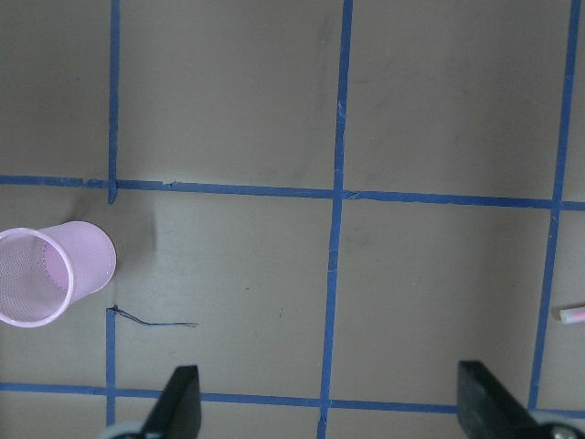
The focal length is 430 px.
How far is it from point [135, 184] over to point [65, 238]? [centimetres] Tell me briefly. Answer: The distance separating point [135, 184] and point [65, 238] is roughly 9.6 cm.
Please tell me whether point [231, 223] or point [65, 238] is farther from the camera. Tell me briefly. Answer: Of point [231, 223] and point [65, 238], the one sitting further away is point [231, 223].
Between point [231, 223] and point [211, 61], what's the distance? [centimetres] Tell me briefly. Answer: Straight-line distance, point [231, 223] to point [211, 61]: 17.3 cm.
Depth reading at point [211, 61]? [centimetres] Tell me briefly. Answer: Looking through the camera, point [211, 61] is about 44.9 cm away.
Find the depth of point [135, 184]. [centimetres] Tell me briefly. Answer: Relative to the camera, point [135, 184] sits at a depth of 46.3 cm.
